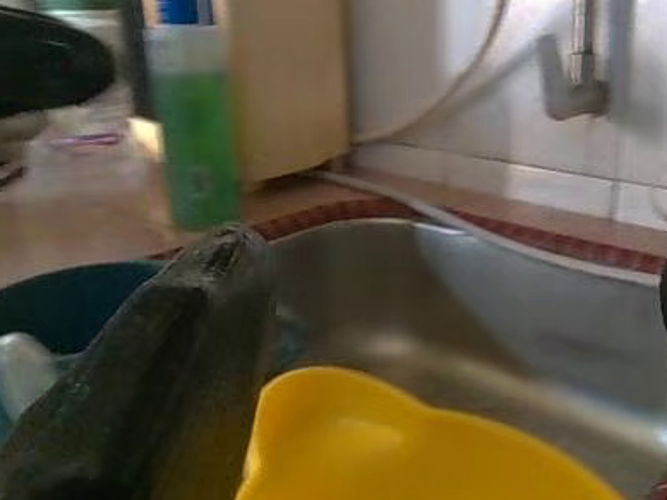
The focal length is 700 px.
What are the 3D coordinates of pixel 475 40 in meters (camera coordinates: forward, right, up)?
(0.645, 0.136, 0.201)

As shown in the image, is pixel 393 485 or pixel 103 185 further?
pixel 103 185

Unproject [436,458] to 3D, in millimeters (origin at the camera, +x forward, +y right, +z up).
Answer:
(196, 29, -59)

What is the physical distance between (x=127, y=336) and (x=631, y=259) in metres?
0.504

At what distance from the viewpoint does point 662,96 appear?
530 mm

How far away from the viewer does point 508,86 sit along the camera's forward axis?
633mm

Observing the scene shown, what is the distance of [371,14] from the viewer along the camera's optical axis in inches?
28.81

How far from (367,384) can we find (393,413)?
1.1 centimetres

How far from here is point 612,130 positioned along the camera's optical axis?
1.866 ft

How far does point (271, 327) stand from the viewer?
102 millimetres

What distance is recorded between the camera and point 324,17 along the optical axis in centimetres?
70.6

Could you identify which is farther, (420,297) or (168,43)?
(420,297)

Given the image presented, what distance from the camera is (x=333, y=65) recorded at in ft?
2.392

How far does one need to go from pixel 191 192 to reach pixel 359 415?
43.1 cm

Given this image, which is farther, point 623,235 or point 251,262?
point 623,235

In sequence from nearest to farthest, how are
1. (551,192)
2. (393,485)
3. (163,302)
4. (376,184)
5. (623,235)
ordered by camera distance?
(163,302) < (393,485) < (623,235) < (551,192) < (376,184)

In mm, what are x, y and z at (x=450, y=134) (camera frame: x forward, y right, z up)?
(698, 120, 119)

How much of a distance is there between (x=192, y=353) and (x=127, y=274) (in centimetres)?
21.7

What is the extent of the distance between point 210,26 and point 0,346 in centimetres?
42.9

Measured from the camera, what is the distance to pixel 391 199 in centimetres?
67.4

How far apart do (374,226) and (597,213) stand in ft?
0.677

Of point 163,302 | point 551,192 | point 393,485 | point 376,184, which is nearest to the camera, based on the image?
point 163,302

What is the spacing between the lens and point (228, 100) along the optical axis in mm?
598
